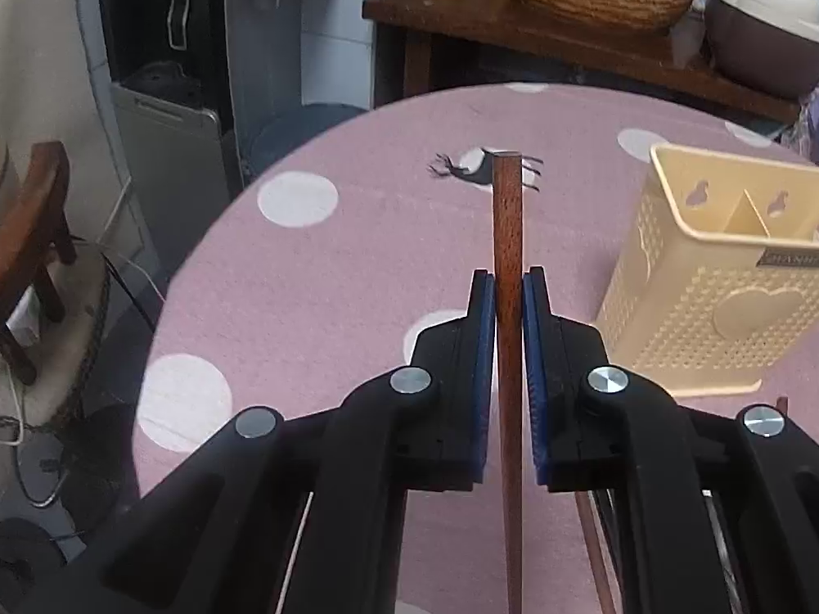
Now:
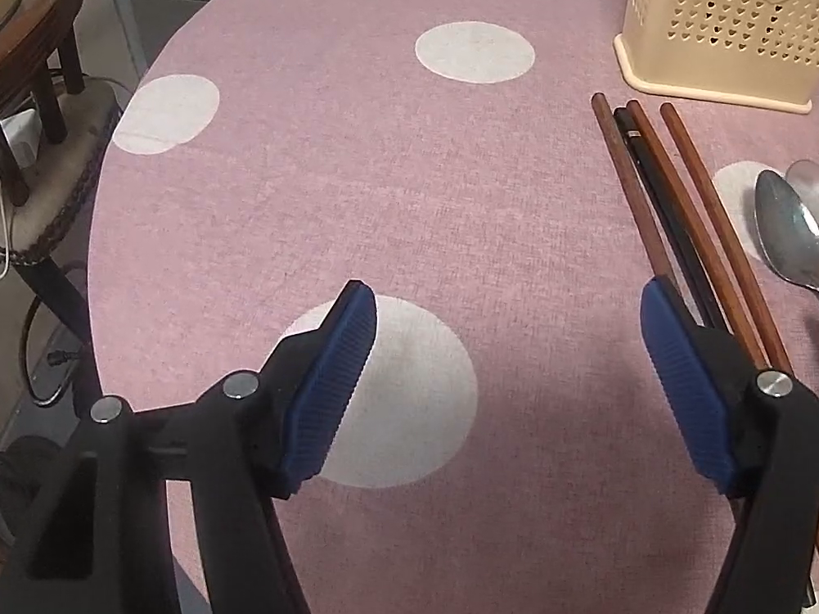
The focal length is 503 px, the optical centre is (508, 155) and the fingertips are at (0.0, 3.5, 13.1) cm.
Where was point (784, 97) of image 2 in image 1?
[734, 384]
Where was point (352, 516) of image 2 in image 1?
out of view
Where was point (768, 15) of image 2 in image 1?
[727, 345]
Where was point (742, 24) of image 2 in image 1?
[701, 354]
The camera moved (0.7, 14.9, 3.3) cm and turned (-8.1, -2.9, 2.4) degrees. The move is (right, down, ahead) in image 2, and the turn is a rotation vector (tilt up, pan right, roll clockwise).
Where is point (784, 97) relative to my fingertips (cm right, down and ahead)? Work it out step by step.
Same point in image 1: (734, 384)
Lens distortion: too large to triangulate
Depth ~ 28.4 cm
Right of the camera ~ 17.5 cm
Down from the camera ~ -3.7 cm
Offset = (right, down, depth) - fingertips = (17.5, -3.7, 28.4) - (0.0, 3.5, 13.1) = (17.5, -7.2, 15.3) cm
Between the fingers? no
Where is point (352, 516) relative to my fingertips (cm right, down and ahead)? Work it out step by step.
Same point in image 1: out of view, so can't triangulate
Depth ~ 11.4 cm
Right of the camera ~ -4.6 cm
Down from the camera ~ 10.6 cm
Offset = (right, down, depth) - fingertips = (-4.6, 10.6, 11.4) - (0.0, 3.5, 13.1) = (-4.6, 7.1, -1.7) cm
Between the fingers? no
